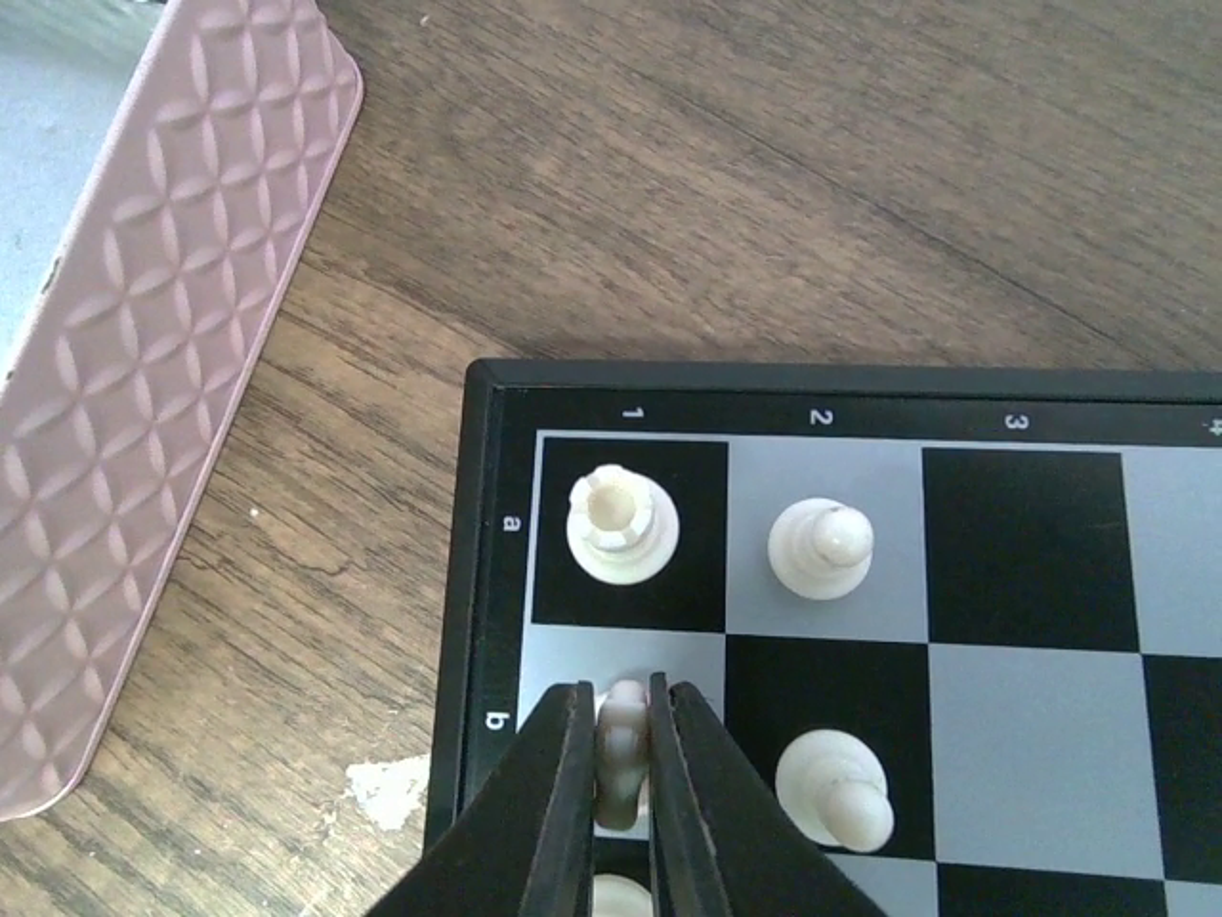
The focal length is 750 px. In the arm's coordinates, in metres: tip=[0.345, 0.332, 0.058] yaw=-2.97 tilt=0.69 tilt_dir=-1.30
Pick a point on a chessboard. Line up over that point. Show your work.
Chessboard: at (1020, 658)
Where the gripper would land: (619, 727)
Gap right in the picture ≈ 0.060 m
Gap up in the picture ≈ 0.009 m
Picture right, in the arm's axes = (cos(yaw), sin(yaw)) = (cos(-2.97), sin(-2.97)) = (-0.985, -0.171)
Picture up, in the arm's axes = (-sin(yaw), cos(yaw)) = (0.171, -0.985)
Move = gap right × picture right + gap up × picture up = 0.060 × (-0.985, -0.171) + 0.009 × (0.171, -0.985) = (-0.058, -0.019) m
New position = tip + move = (0.345, 0.332) + (-0.058, -0.019) = (0.287, 0.313) m
Length of the move = √((-0.058)² + (-0.019)²) = 0.061 m
Lined up before moving (within 0.02 m)? 0.061 ≥ 0.02, so no
